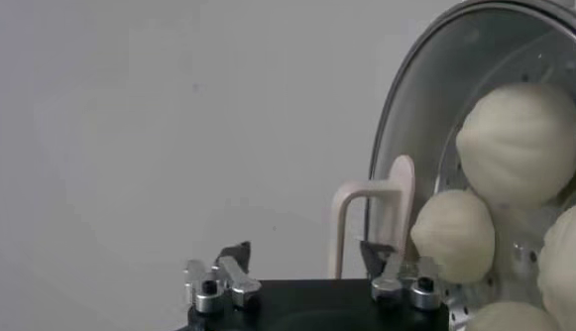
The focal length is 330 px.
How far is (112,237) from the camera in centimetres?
55.1

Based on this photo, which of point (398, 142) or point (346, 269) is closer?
point (398, 142)

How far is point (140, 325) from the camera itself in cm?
56.6

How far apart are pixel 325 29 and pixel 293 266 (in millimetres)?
393

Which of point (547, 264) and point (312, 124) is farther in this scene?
point (312, 124)

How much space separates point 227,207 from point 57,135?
11.90 inches

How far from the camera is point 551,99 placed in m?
0.18

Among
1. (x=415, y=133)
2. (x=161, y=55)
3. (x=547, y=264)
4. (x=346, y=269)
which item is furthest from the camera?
(x=346, y=269)

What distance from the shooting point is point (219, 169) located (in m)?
0.54

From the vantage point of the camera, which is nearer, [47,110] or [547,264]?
[547,264]

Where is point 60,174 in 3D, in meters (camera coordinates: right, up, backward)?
(-0.379, -0.016, -0.541)

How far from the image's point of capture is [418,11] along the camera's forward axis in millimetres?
520

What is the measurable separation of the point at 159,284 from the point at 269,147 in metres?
0.31

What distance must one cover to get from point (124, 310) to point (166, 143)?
1.002 feet

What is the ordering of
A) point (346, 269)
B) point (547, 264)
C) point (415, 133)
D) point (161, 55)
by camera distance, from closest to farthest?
point (547, 264), point (415, 133), point (161, 55), point (346, 269)

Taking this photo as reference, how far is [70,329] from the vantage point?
568 millimetres

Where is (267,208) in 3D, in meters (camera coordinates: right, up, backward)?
(-0.035, -0.073, -0.546)

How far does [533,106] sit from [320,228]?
40.3 centimetres

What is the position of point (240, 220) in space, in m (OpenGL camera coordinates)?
(-0.080, -0.093, -0.547)

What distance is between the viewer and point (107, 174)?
0.54 meters

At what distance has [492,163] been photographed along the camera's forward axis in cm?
19.2

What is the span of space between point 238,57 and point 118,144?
9.52 inches

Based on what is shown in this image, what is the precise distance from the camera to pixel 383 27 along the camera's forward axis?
0.52 metres
